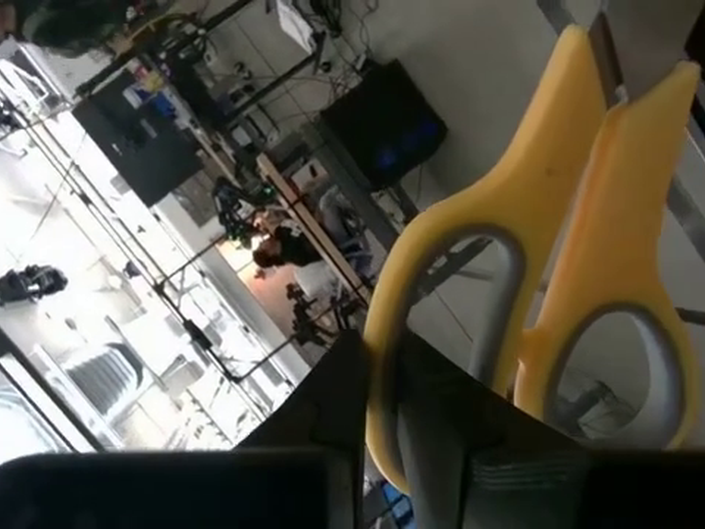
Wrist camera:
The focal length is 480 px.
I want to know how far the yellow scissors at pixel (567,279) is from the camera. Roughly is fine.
About 0.10 meters.
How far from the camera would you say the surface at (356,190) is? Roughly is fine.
About 2.49 meters.
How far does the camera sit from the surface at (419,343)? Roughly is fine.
About 0.10 meters.
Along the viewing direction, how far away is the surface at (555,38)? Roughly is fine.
About 1.40 meters.
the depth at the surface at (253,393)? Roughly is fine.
About 3.73 meters.
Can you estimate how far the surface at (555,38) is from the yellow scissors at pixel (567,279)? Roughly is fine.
About 1.57 meters.
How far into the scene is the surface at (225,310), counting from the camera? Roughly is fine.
About 3.72 meters.
